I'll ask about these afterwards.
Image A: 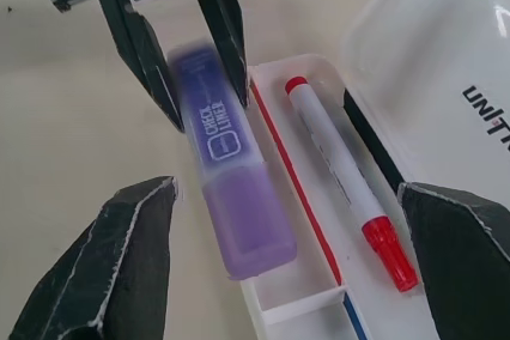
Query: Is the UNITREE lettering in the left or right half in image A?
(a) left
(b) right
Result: (b) right
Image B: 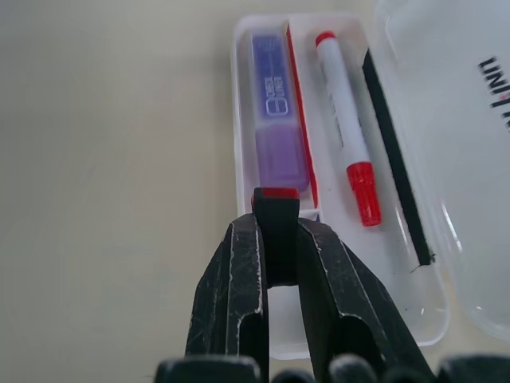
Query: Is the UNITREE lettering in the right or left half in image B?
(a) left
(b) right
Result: (b) right
